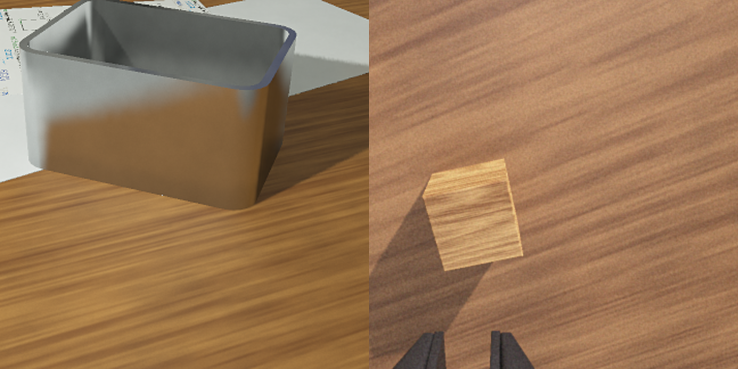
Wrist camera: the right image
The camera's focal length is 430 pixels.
- forward reach from fingertips to the block: 3.7 inches.
